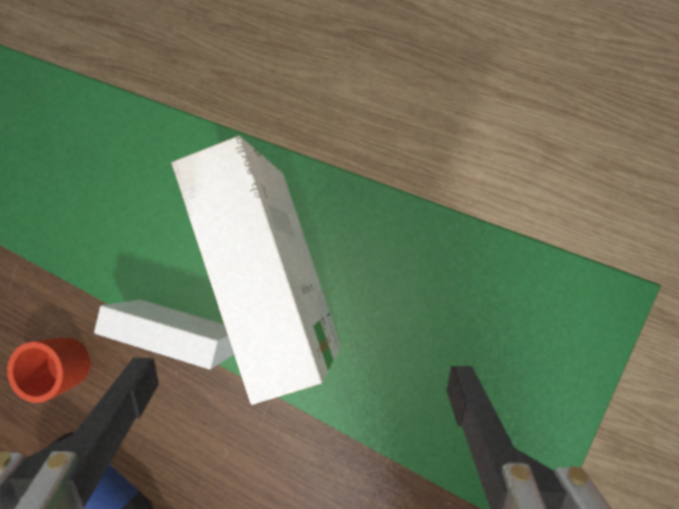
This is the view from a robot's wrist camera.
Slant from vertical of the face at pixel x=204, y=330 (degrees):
1
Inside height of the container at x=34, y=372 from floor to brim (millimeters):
33
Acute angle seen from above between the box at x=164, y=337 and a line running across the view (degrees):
15
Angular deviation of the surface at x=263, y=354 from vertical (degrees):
90
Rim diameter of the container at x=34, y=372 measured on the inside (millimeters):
40
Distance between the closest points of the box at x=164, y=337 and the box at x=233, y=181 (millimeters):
32
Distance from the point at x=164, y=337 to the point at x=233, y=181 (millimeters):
136
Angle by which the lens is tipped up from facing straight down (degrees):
6
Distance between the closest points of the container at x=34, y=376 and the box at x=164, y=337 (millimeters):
49
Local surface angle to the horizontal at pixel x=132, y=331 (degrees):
0
